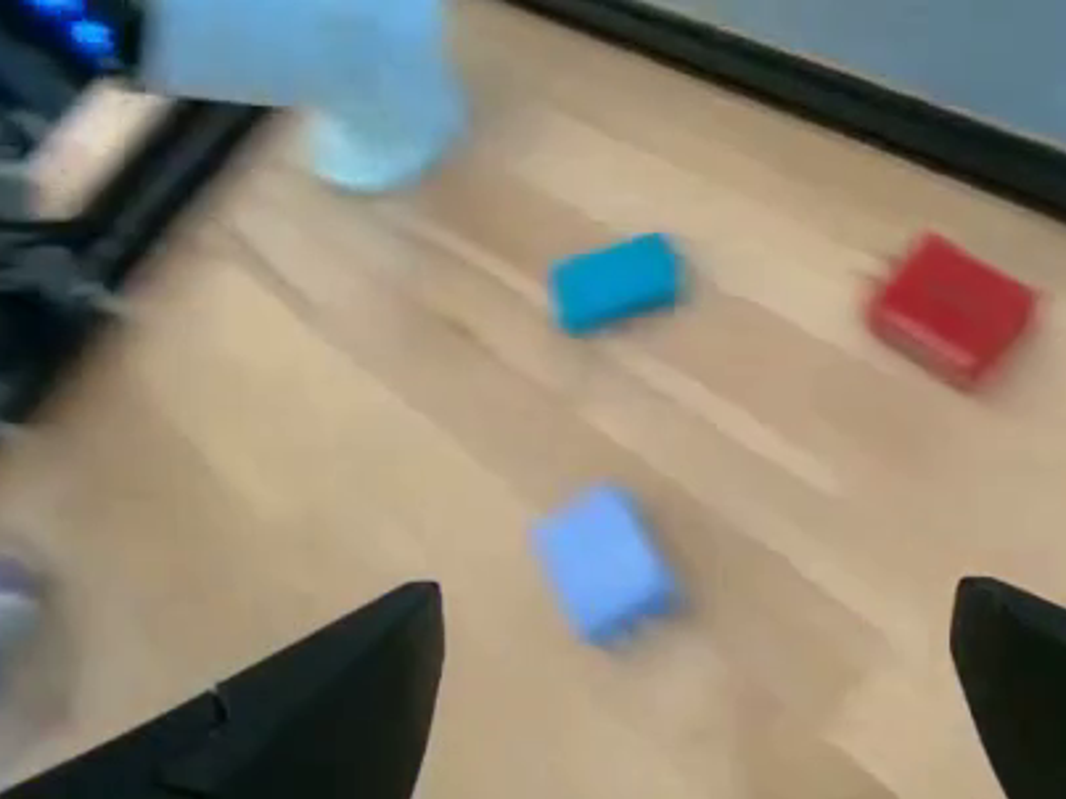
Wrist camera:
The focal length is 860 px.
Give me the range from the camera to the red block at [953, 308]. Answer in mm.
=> 351 millimeters.
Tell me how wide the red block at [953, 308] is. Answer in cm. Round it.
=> 6 centimeters.
